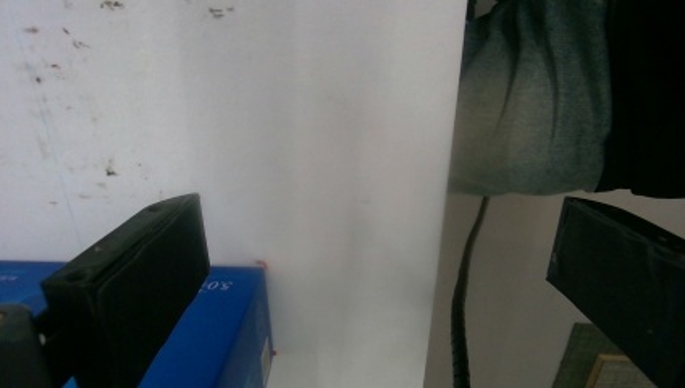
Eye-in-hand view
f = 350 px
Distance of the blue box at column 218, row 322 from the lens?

233 mm

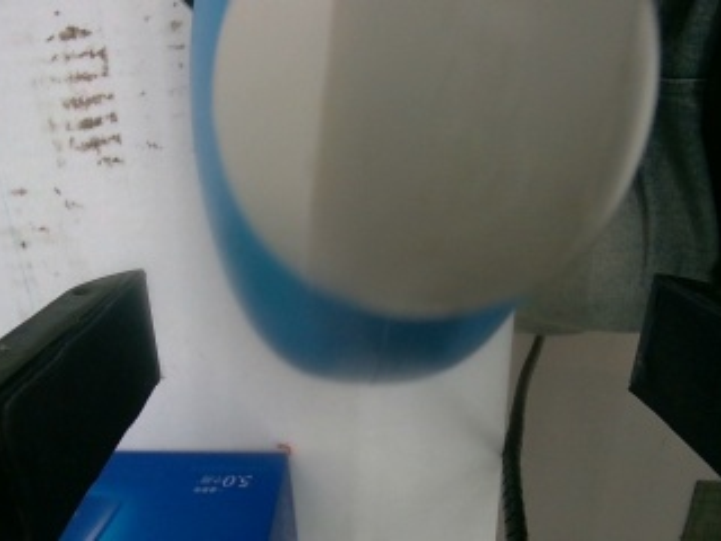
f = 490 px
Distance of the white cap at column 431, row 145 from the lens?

130 mm

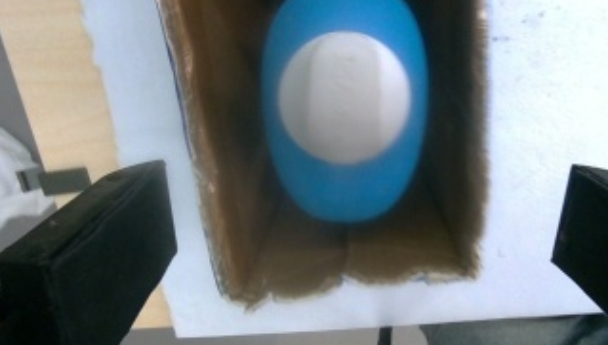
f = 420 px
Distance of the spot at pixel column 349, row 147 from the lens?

105 mm

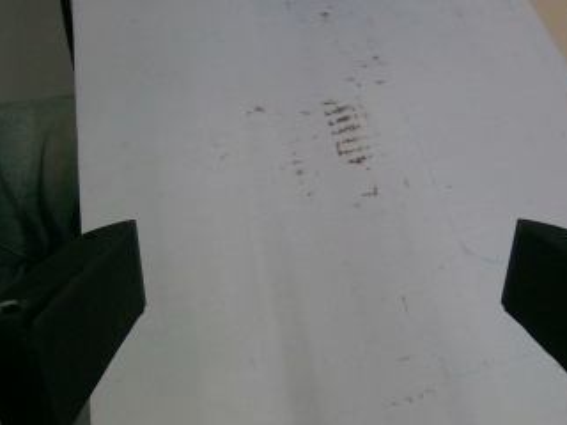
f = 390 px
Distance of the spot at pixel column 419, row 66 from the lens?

393 mm

